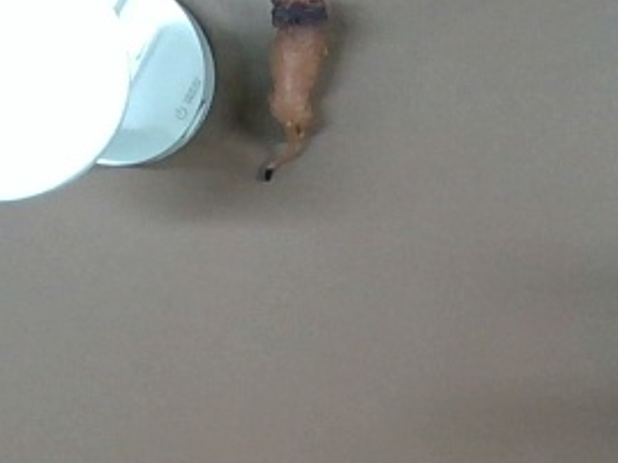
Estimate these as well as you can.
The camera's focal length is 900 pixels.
**Question:** In this picture, how far from the camera is the spot at pixel 185,176?
**Answer:** 62.1 centimeters

**Question:** Where along the depth axis is the spot at pixel 367,44, counting from the camera?
**Answer:** 60.6 centimeters

**Question:** distance the spot at pixel 247,134 and the spot at pixel 160,344
**Answer:** 15.8 centimeters

**Question:** How much distance lies between the spot at pixel 367,44 and the spot at pixel 501,249, point to point?
**Answer:** 16.3 centimeters

**Question:** What's the distance from my viewpoint to the spot at pixel 501,249?
**Answer:** 61.3 centimeters

